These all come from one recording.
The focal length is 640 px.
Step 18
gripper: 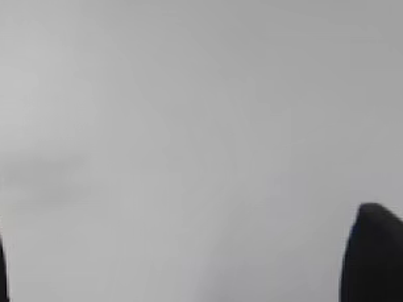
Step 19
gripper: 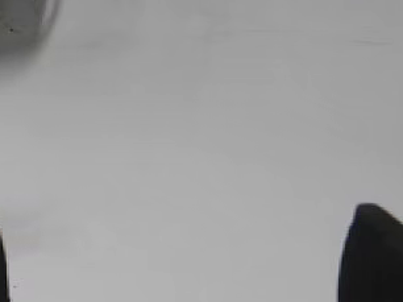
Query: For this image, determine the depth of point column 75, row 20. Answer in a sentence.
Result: Its depth is about 17.6 inches.
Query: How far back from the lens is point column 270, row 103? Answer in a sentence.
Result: I'd say 16.0 inches.
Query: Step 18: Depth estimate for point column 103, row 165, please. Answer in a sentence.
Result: It's roughly 13.3 inches from the lens.
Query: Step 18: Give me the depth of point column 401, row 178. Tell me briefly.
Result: Close to 13.6 inches.
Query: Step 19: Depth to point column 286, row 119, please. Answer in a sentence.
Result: The depth is 15.7 inches.
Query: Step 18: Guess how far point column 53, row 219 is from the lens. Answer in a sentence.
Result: It's roughly 13.2 inches from the lens.
